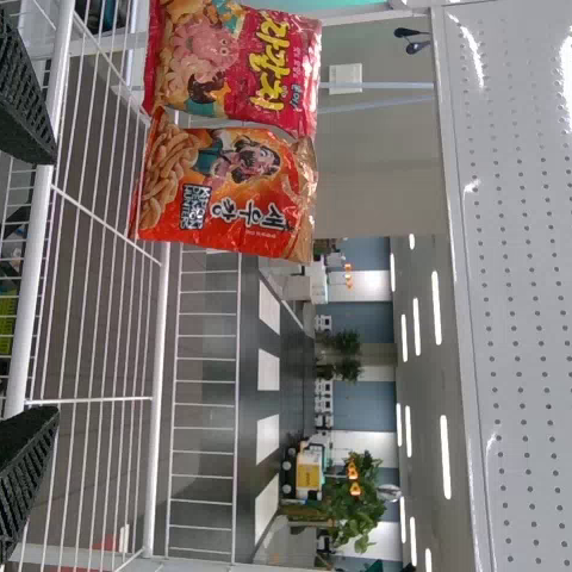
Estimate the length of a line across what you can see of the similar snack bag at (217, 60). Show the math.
Real size ≈ 21.4 cm
Edge pixels: (148, 49), (318, 77)
Apparent size = √((318 − 148)² + (77 − 49)²) = 172 px
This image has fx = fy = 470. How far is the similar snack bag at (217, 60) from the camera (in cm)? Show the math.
Distance = focal length × real size / apparent size = 470 × 21.4 / 172 = 58.5 cm
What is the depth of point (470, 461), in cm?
47.5
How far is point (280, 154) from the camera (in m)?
0.55
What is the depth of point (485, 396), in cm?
48.6
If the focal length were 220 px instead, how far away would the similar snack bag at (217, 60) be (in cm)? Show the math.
Distance = focal length × real size / apparent size = 220 × 21.4 / 172 = 27.4 cm
